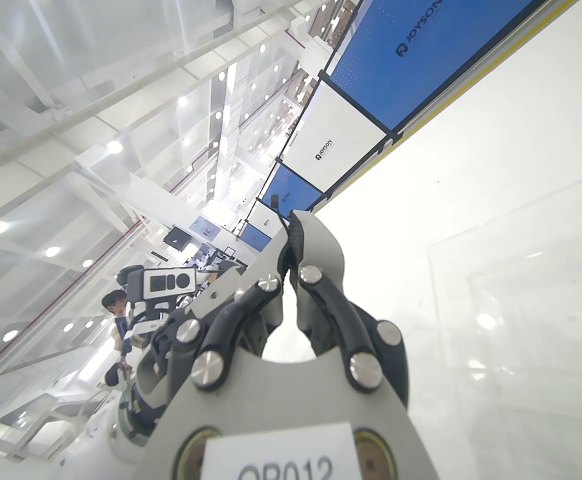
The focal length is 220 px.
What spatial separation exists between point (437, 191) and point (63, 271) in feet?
27.64

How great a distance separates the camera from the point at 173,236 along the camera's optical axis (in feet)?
14.21

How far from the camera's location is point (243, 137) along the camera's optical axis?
7239mm

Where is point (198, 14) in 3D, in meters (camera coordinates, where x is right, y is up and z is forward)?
(-2.313, 5.167, 4.875)

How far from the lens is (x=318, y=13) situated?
6.81 meters

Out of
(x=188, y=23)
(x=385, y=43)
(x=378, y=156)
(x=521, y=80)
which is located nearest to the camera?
(x=521, y=80)

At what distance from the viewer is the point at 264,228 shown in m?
3.92

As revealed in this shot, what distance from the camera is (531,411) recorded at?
0.346 ft

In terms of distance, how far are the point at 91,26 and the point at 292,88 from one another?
17.089 feet

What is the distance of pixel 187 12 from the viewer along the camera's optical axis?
15.306 feet

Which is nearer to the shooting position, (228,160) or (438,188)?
(438,188)

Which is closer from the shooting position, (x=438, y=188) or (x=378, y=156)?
(x=438, y=188)

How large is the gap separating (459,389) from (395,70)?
2.29m

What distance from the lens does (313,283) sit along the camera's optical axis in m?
0.09

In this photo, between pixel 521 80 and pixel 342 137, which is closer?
pixel 521 80

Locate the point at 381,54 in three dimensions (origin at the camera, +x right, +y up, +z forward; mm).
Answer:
(720, 1444, 1695)

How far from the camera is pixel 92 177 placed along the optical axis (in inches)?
170.39

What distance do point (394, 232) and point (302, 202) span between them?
9.675 ft

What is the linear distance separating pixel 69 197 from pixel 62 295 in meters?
2.93

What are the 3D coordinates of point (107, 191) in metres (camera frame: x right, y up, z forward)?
(-4.174, 0.841, 4.495)

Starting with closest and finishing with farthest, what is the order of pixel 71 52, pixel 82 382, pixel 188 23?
pixel 71 52, pixel 188 23, pixel 82 382

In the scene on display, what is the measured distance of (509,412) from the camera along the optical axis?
11.2cm

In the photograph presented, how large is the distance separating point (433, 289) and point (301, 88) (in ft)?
27.74
